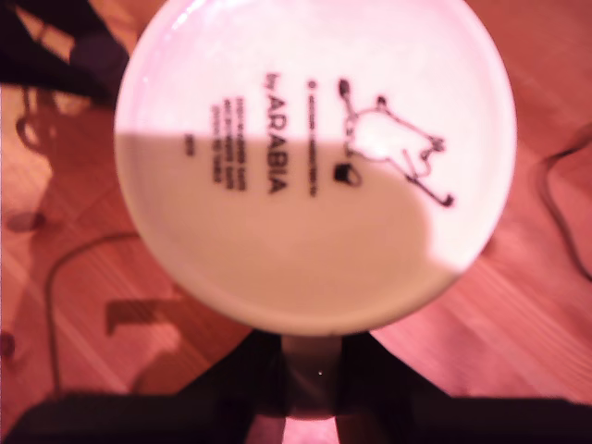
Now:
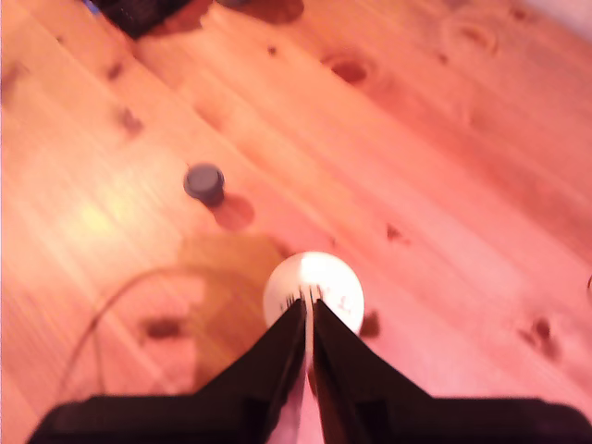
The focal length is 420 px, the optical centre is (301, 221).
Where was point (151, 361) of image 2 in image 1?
[13, 260]
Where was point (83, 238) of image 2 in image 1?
out of view
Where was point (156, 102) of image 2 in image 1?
out of view
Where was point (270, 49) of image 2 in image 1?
out of view
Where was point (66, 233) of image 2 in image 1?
out of view
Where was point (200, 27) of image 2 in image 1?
out of view
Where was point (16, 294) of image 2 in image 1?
out of view
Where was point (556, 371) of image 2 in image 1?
[488, 270]
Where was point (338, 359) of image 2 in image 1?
on the gripper
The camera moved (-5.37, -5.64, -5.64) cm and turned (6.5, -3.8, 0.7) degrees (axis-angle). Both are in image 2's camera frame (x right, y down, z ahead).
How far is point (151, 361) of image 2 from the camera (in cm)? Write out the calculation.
Same point in image 1: (13, 260)
Lens distortion: small
Without the rotation = (13, 260) rotated by (-6.5, 3.8, -0.7) degrees = (49, 309)
Shift in x = 49 - 151 = -102 px
Pixels from centre = 49 - 301 = -252 px
Depth = (focal length * move right - pixels from centre * move ahead) / shift = (420 * (-5.37) - (-252) * (-5.64)) / (-102) = (-2255.4 - 1421.28) / (-102) = -3676.68 / (-102) = 36.0 cm
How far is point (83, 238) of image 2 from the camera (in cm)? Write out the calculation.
Same point in image 1: out of view, so can't triangulate
Estimated depth ≈ 40.8 cm
